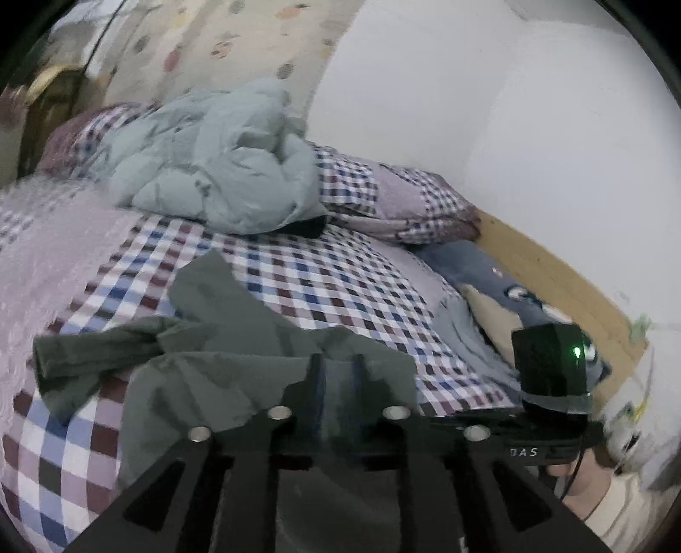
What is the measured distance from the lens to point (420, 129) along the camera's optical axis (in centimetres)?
122.9

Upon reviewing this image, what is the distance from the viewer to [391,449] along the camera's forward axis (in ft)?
0.229

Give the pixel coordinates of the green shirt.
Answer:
[221,374]

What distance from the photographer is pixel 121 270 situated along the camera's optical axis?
281 mm

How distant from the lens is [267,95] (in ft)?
1.613

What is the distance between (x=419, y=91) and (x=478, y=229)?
2.803 feet

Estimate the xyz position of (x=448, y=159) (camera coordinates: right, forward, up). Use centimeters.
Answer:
(71.6, 138.0, 85.5)

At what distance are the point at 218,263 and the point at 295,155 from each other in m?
0.355

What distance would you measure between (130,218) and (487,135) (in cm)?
186.1

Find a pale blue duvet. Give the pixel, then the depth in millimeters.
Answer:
(213, 170), 441 millimeters

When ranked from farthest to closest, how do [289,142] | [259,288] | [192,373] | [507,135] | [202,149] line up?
[507,135], [289,142], [202,149], [259,288], [192,373]

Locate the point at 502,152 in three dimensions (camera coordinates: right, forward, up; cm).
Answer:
(100.2, 115.8, 86.0)

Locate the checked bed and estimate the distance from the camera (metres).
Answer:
(341,289), 0.512 metres

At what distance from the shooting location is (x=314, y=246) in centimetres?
63.7

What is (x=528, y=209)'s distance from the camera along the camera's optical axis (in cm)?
101.9

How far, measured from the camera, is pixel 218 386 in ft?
0.524

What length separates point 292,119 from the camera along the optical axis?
0.707 m

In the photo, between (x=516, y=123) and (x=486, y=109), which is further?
(x=486, y=109)

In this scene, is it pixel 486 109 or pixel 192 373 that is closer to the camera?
pixel 192 373

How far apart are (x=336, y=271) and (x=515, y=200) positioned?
1184mm
